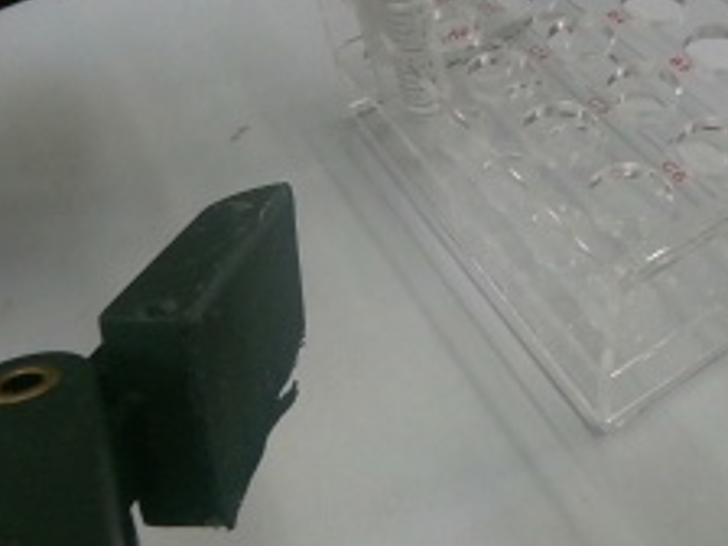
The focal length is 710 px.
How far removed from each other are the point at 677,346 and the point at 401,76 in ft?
0.354

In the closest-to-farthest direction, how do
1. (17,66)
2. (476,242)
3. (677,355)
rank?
(677,355) → (476,242) → (17,66)

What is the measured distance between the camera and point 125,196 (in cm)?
26.9

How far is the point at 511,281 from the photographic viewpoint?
8.18 inches

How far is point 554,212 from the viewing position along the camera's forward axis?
139mm

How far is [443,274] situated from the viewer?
22.0 centimetres

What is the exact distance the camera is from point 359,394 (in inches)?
8.00

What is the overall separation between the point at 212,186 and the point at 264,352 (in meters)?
0.181

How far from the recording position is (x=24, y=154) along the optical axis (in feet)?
0.960

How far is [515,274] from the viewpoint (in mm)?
204

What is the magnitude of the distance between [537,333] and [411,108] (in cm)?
7.6

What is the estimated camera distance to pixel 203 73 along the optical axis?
0.995ft

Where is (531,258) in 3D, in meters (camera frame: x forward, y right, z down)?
(0.181, 0.044, -0.004)

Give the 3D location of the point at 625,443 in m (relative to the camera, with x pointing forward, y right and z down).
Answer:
(0.178, 0.068, 0.045)

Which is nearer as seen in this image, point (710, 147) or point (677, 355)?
point (710, 147)

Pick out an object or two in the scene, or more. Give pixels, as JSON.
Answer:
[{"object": "clear rack", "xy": [635, 173]}]

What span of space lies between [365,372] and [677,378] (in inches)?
3.43

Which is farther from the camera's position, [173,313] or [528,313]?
[528,313]
